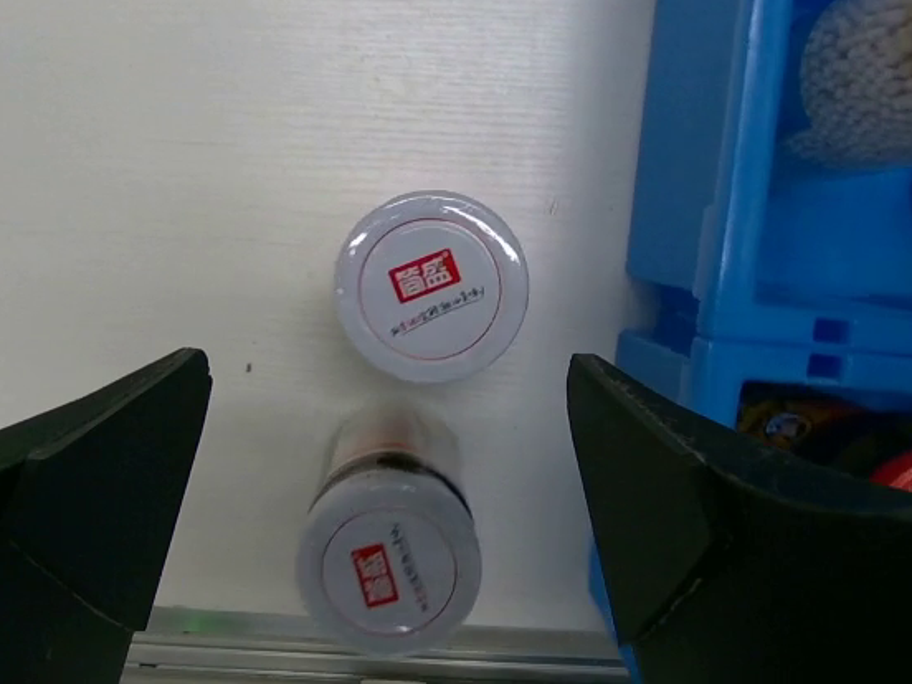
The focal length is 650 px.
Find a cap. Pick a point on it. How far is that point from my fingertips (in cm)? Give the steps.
Where the fingertips would meet: at (383, 366), depth ≈ 14.9 cm
Cap: at (432, 280), depth ≈ 20.0 cm
Ahead = object depth - fingertip depth = 20.0 - 14.9 = 5.1 cm
Right of the fingertips ≈ 1.3 cm
Down from the fingertips ≈ -2.1 cm
Straight-line distance = √(ahead² + right² + down²) = √(5.1² + 1.3² + (-2.1)²) = 5.7 cm
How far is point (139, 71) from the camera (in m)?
0.29
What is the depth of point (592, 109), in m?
0.29
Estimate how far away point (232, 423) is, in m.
0.30
